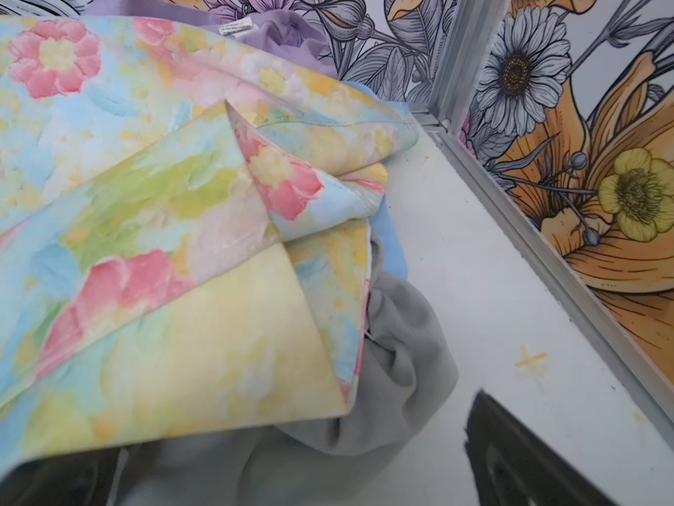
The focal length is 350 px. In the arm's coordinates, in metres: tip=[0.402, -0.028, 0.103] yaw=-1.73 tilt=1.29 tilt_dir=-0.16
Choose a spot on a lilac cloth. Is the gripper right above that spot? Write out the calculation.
Lilac cloth: at (280, 34)
Going straight down, the gripper lands at: (284, 485)
Gap right in the image ≈ -0.009 m
Gap up in the image ≈ 0.289 m
Image right, in the arm's axes = (cos(yaw), sin(yaw)) = (cos(-1.73), sin(-1.73)) = (-0.159, -0.987)
Image up, in the arm's axes = (-sin(yaw), cos(yaw)) = (0.987, -0.159)
Move = gap right · image right + gap up · image up = -0.009 · (-0.159, -0.987) + 0.289 · (0.987, -0.159) = (0.287, -0.037) m
New position = tip + move = (0.402, -0.028) + (0.287, -0.037) = (0.689, -0.065) m
Distance to move = √(0.287² + (-0.037)²) = 0.289 m
Lined up (within 0.02 m)? 0.289 ≥ 0.02, so no
